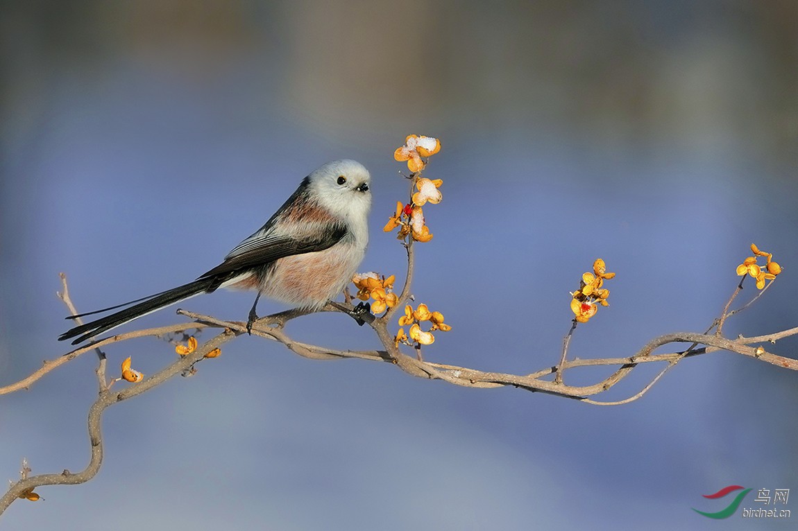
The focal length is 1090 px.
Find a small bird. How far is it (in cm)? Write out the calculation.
Location: (281, 253)
Opposite edges: (58, 339), (370, 207)
Size in pixels = √((370 − 58)² + (339 − 207)²) = 339 px
Actual size ≈ 13.3 cm
Distance = focal length × actual size ÷ size in pixels = 1090 × 13.3 ÷ 339 = 42.8 cm
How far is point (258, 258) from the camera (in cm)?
42.1
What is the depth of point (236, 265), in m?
0.41
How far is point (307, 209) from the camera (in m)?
0.44
